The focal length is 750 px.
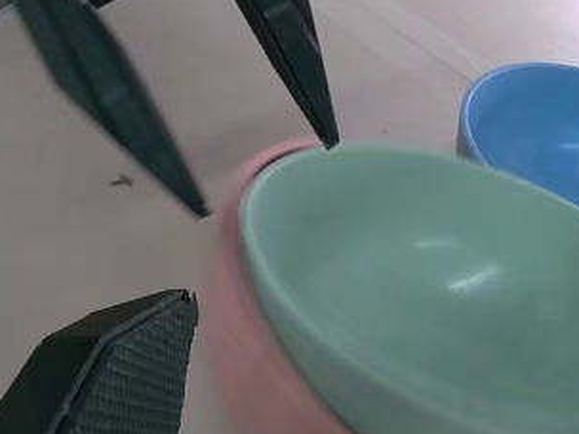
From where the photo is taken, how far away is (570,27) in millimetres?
508

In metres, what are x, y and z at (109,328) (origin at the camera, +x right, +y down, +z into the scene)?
(-0.019, 0.012, 0.083)

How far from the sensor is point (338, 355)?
0.17m

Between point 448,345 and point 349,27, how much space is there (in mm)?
249

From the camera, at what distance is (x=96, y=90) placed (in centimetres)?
17.0

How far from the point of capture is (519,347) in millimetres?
242

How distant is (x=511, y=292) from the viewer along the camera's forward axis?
251 mm

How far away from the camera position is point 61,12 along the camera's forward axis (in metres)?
0.17

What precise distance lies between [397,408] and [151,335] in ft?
0.30

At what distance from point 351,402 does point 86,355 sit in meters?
0.11

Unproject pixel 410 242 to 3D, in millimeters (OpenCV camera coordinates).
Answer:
(41, 9, 254)

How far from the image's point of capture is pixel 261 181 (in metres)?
0.21

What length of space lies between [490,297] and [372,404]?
9.7 cm

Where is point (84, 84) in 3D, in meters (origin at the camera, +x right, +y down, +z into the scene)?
(-0.044, -0.029, 0.171)

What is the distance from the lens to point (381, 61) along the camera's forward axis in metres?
0.42

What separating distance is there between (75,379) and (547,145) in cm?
30.9

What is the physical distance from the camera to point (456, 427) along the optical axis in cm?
16.3
